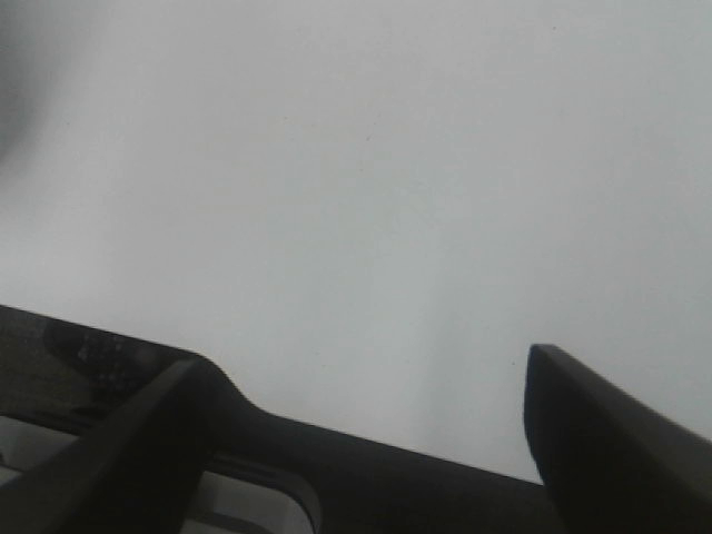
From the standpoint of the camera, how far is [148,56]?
40.1 cm

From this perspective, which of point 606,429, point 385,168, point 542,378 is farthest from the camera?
point 385,168

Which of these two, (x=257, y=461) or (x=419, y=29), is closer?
(x=257, y=461)

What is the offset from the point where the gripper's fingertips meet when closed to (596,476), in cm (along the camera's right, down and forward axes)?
(3.4, -0.1, -2.4)

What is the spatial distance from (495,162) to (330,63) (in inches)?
5.35

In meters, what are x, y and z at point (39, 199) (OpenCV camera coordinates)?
(-0.215, -0.032, 0.380)

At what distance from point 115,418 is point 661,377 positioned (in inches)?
13.77

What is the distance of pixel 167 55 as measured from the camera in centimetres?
40.1

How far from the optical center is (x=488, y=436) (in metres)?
0.343

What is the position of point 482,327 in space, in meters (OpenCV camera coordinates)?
(0.080, 0.052, 0.357)

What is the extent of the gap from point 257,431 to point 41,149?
0.797ft

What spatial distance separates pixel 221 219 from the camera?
1.233 feet

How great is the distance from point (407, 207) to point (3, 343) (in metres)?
0.276

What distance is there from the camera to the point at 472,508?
33.5 cm

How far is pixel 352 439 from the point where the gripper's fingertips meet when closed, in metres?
0.242

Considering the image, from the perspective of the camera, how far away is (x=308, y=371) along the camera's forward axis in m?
0.353

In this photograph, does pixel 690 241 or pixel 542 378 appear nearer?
pixel 542 378

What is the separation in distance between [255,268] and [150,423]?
27.9 centimetres

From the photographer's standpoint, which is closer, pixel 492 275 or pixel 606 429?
pixel 606 429

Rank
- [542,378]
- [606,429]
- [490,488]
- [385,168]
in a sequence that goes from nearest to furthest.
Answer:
[606,429] → [542,378] → [490,488] → [385,168]

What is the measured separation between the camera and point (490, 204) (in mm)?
374

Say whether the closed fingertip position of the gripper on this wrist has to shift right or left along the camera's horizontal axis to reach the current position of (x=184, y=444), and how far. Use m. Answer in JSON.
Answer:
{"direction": "left", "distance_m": 0.037}

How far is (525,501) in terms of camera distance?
0.335 metres

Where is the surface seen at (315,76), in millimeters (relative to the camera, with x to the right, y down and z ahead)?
(-30, -121, 396)

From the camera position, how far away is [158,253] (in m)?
0.372

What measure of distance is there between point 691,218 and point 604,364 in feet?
0.377

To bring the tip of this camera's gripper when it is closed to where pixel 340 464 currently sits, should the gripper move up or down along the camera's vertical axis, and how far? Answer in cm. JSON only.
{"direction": "down", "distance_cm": 9.4}
